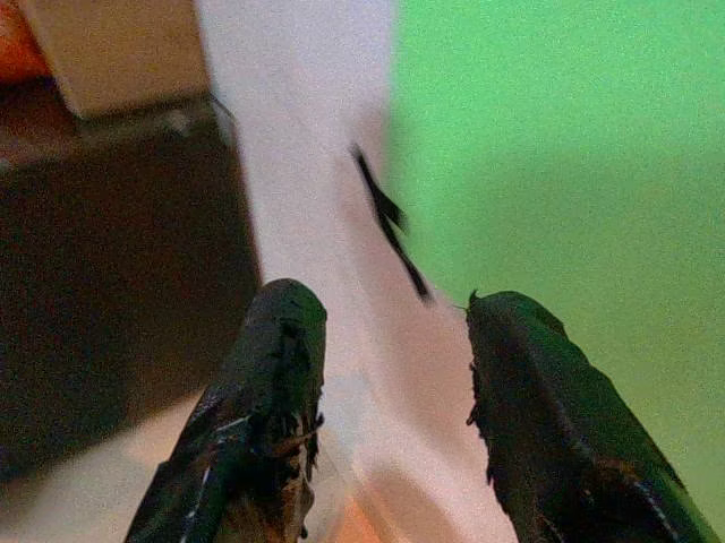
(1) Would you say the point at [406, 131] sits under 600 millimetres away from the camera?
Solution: yes
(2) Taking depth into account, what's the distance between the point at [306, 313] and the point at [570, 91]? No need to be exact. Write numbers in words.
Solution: one hundred fifty-one millimetres
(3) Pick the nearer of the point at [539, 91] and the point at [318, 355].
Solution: the point at [318, 355]
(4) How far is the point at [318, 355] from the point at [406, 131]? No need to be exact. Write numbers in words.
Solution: two hundred twenty millimetres
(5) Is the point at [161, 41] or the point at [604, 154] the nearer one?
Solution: the point at [604, 154]
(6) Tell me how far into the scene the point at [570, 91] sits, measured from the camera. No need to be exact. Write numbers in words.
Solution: one hundred seventy-seven millimetres
